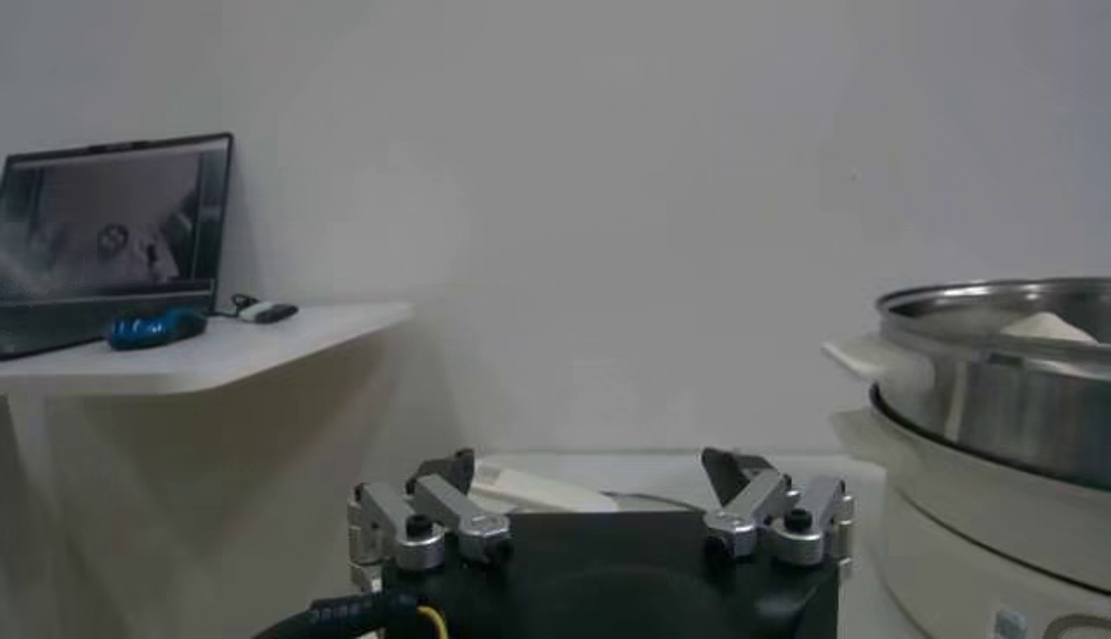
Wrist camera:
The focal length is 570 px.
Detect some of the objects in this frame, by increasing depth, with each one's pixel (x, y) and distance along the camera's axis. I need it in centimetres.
- white electric cooker: [967, 546]; 33.1 cm
- metal steamer pot: [940, 365]; 33.4 cm
- white plastic object: [870, 358]; 37.1 cm
- white plastic object: [1042, 325]; 41.6 cm
- white plastic object: [492, 481]; 47.0 cm
- blue computer mouse: [177, 323]; 50.7 cm
- black laptop: [92, 237]; 76.6 cm

